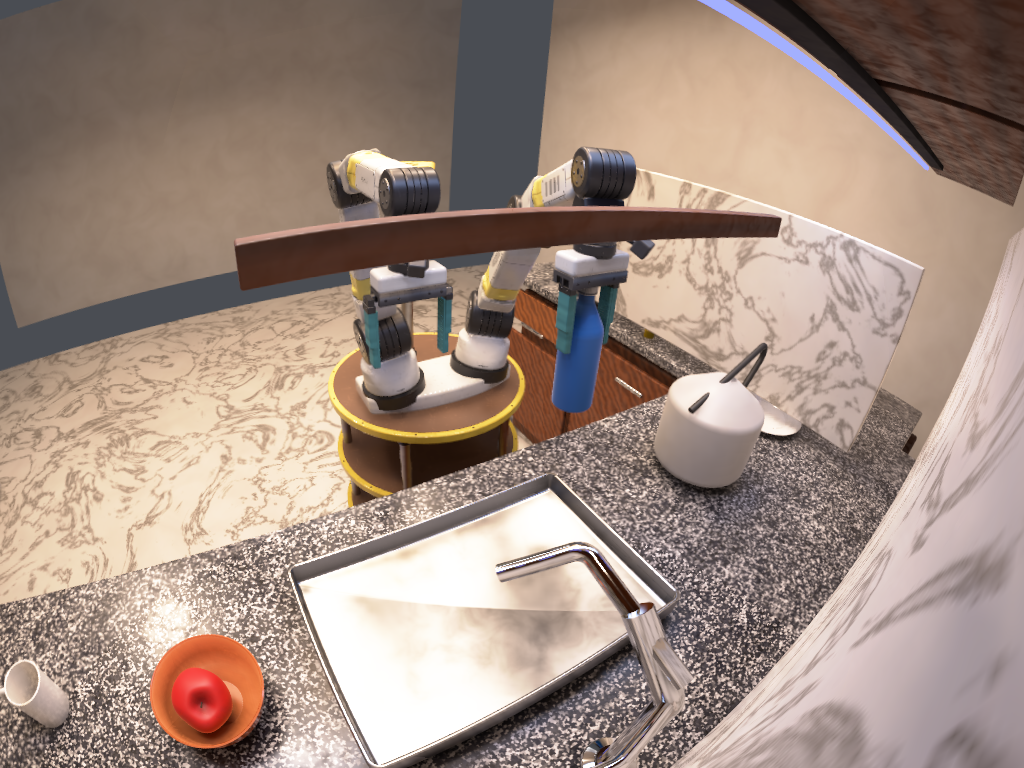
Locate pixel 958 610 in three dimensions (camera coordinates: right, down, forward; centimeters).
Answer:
(9.3, 4.7, 6.1)

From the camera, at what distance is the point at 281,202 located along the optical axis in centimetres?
466.4

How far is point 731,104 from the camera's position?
7.542 feet

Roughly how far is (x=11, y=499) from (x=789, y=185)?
4.749 m

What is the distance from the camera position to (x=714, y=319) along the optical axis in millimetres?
1415

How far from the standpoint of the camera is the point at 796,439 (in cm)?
123.9

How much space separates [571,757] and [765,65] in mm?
3064

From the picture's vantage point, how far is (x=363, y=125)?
4733 mm

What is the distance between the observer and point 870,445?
1.231m

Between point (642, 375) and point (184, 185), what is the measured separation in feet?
16.203

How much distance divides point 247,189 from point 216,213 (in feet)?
1.408

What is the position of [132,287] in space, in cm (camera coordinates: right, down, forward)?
(-417.2, -106.1, 405.4)

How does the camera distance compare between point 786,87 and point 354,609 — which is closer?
point 354,609

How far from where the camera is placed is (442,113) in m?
5.159

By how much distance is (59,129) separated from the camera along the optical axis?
2.764 meters

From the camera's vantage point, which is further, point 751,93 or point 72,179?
point 72,179

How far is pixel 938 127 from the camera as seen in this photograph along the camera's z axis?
48.4 centimetres

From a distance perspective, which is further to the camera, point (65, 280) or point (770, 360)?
point (65, 280)

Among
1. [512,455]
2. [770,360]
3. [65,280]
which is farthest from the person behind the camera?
[65,280]

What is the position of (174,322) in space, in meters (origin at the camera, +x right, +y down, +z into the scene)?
(-3.033, -0.553, 3.555)

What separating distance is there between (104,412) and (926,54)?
12.476 ft

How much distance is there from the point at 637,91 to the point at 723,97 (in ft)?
2.350

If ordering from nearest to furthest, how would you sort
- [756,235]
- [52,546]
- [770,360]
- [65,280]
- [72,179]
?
[756,235] < [770,360] < [52,546] < [72,179] < [65,280]
